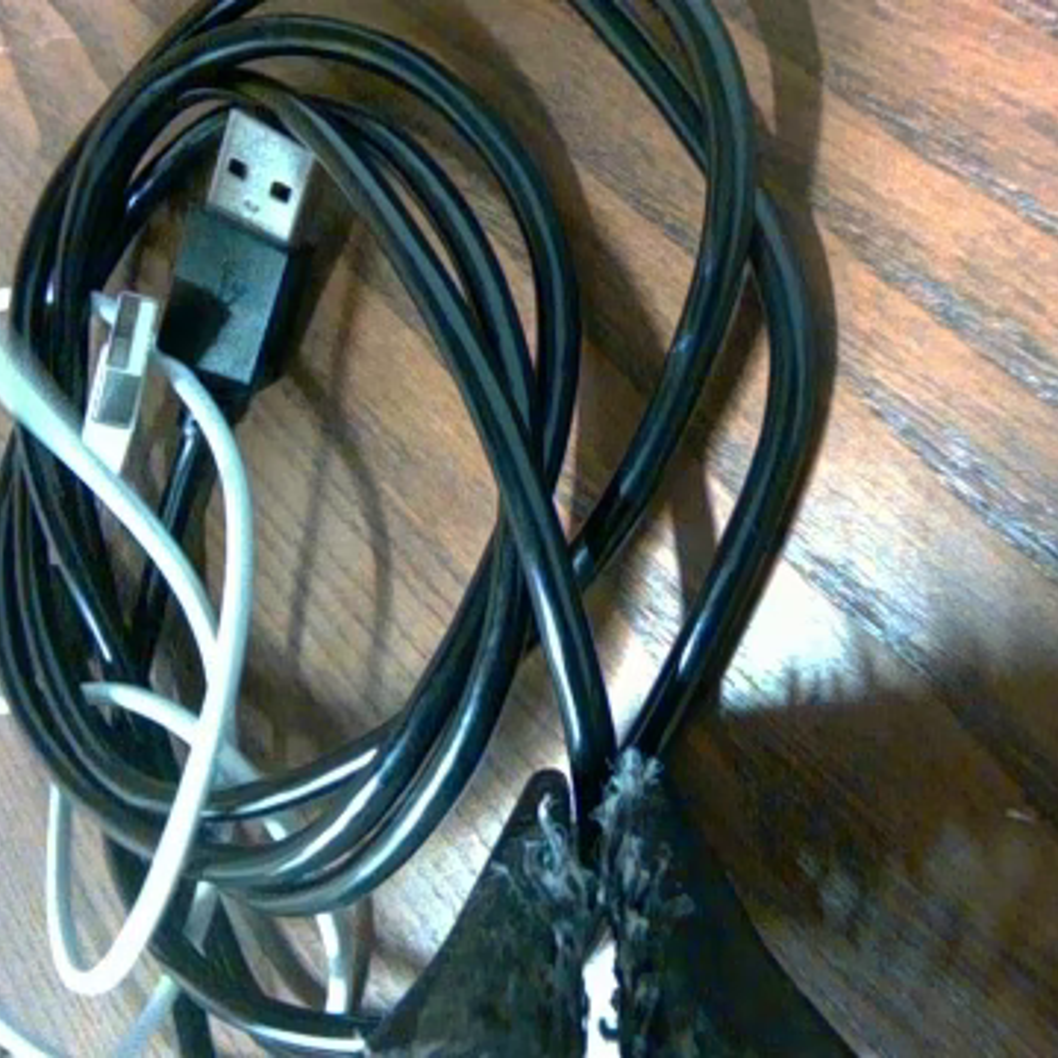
the plug @ (x=245, y=260) width (millimeters): 16
length of the plug @ (x=245, y=260) (millimeters): 34
